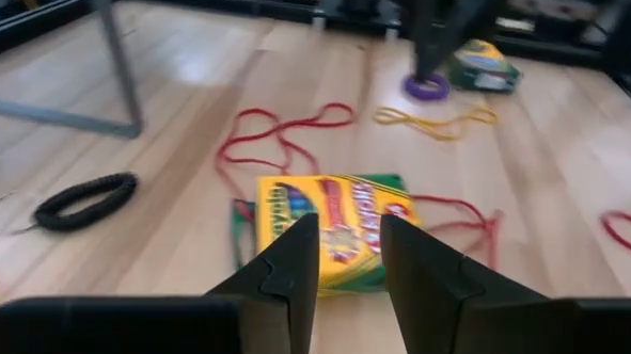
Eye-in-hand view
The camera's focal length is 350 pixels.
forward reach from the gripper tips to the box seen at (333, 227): 0.078 m.
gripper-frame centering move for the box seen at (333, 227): Left by 0.003 m, then down by 0.042 m.
